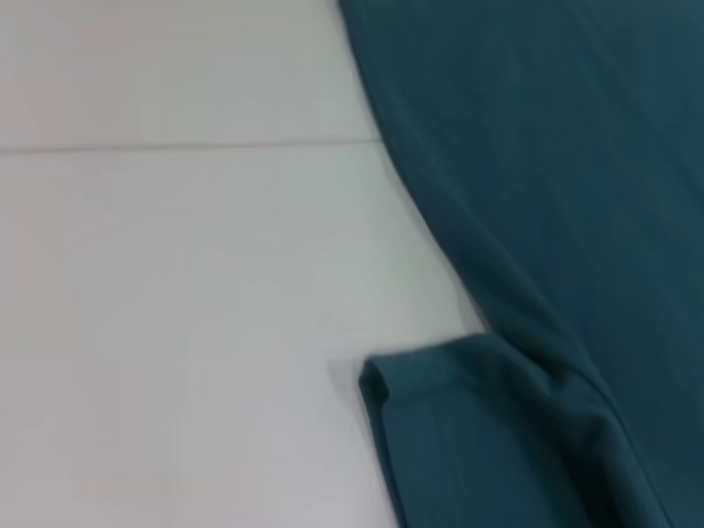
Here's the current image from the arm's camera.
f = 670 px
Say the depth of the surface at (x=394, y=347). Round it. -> 26 cm
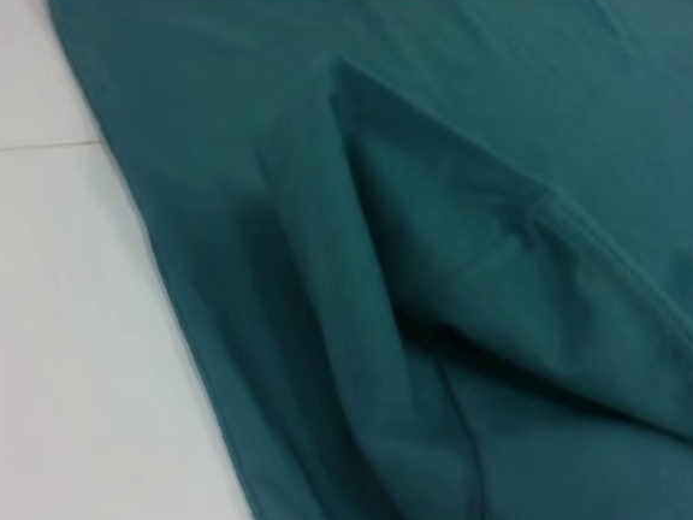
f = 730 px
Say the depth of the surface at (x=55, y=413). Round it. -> 22 cm
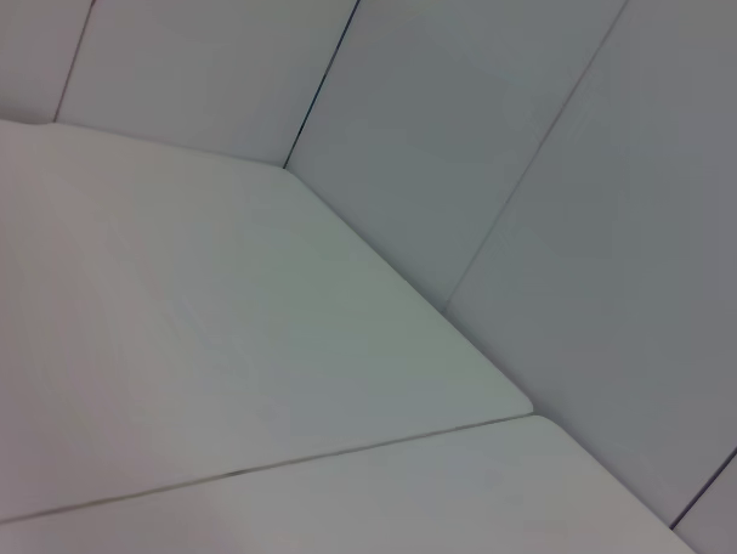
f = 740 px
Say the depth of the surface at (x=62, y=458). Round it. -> 49 cm
